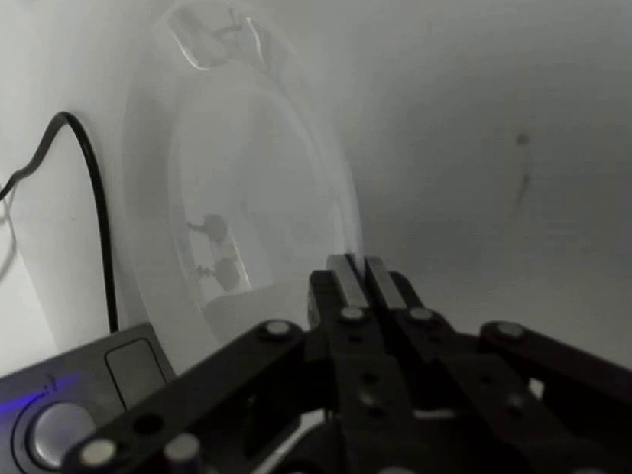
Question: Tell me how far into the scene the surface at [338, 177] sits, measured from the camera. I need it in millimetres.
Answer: 187 mm or so.

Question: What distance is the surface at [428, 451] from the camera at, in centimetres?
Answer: Around 8.1 cm.

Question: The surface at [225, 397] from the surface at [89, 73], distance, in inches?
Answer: About 11.3 in.

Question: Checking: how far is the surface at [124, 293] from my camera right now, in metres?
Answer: I'd estimate 0.365 m.

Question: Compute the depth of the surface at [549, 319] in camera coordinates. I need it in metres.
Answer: About 0.157 m.

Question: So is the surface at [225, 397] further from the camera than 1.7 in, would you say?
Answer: yes

